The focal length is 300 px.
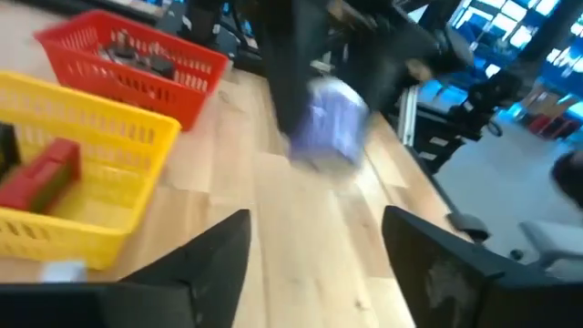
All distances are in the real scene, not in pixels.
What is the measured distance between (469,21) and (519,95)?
425.7cm

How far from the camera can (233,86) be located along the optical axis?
0.444 m

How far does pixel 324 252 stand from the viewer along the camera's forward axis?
0.859ft

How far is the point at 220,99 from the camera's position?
0.399m

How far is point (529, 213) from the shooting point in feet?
8.231

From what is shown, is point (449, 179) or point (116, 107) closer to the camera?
point (116, 107)

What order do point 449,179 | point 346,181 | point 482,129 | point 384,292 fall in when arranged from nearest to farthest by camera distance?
1. point 384,292
2. point 346,181
3. point 482,129
4. point 449,179

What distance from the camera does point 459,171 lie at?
2.644 m

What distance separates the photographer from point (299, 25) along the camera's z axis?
0.132 metres

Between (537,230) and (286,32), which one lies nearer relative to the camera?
(286,32)

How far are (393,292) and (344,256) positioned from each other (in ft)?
0.169

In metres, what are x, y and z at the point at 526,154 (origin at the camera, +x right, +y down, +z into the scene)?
(3.060, -0.162, 3.822)

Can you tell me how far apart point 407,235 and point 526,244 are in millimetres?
2631

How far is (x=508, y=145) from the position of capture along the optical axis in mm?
3858

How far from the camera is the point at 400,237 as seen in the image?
9.2 centimetres

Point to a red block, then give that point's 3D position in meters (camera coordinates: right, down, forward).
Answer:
(41, 173), at (-0.153, 0.004, 0.177)

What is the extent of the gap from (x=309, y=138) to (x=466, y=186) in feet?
9.047

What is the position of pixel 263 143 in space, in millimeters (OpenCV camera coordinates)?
(-36, -28, 356)
